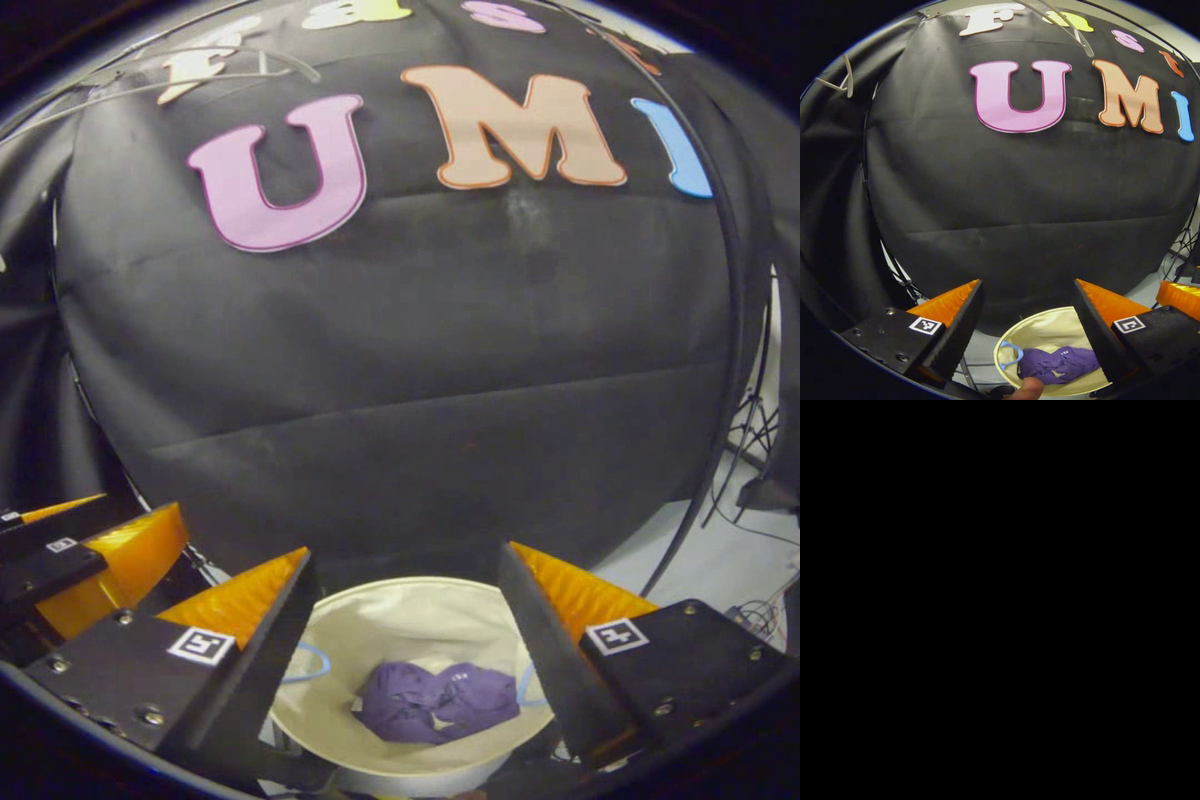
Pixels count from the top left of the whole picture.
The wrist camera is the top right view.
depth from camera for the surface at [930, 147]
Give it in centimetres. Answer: About 43.1 cm
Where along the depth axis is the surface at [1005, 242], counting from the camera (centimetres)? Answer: About 51.3 cm
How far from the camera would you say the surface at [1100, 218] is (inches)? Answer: About 19.8 in
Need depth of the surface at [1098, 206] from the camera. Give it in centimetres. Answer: About 49.1 cm
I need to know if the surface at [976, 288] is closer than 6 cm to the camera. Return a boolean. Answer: False
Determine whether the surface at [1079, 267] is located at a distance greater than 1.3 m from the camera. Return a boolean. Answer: False
